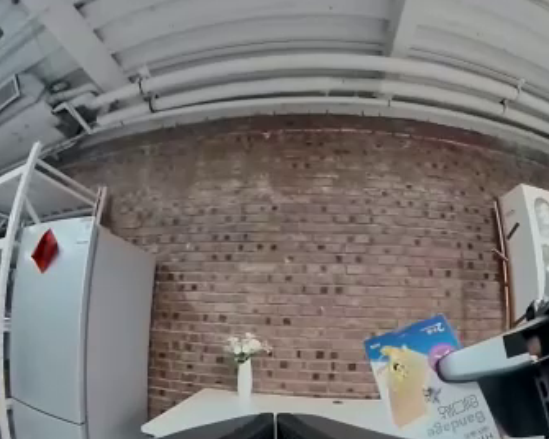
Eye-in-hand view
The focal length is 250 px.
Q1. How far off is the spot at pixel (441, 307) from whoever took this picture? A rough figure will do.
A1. 1.2 metres.

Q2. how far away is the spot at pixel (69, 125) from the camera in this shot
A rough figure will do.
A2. 1.8 metres.

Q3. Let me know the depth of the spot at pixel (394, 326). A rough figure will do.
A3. 1.1 metres.

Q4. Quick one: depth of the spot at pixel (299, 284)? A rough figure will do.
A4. 1.3 metres.

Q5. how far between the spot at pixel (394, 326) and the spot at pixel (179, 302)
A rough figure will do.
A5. 1.2 metres.

